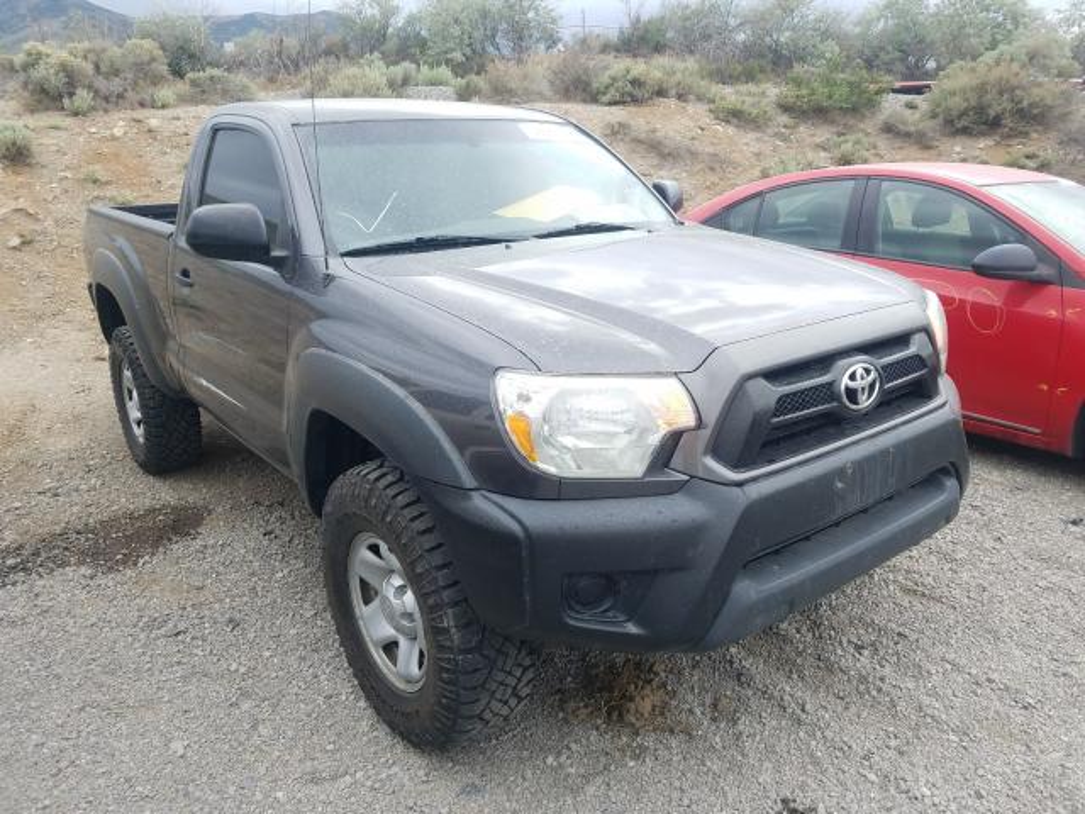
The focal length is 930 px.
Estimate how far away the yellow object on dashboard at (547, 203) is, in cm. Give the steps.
Endpoints: (494, 211), (596, 207)
True span ≈ 38.8 cm
Apparent span = sqrt((596 - 494)^2 + (211 - 207)^2) = 102 px
Depth = focal length * true span / apparent span = 930 * 38.8 / 102 = 353.8 cm
